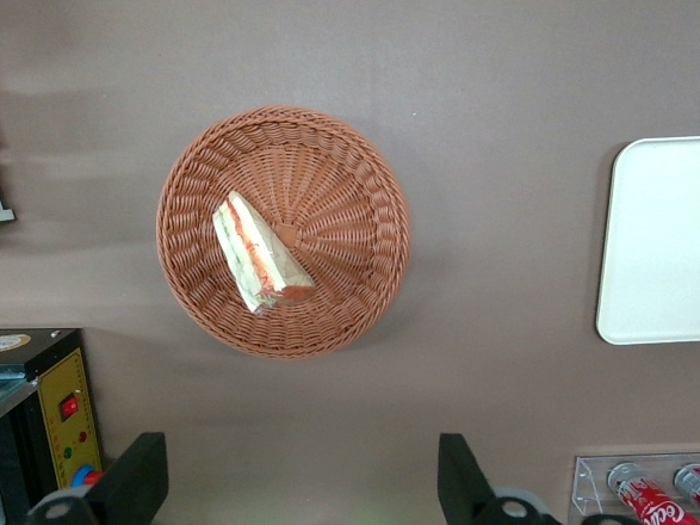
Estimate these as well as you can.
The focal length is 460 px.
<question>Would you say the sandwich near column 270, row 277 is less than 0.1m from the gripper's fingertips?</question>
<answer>No.</answer>
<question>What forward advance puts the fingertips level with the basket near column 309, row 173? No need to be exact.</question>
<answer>The basket near column 309, row 173 is 42cm ahead.</answer>
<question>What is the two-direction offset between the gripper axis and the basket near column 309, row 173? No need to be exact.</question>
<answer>Move 2cm left and 13cm up.</answer>
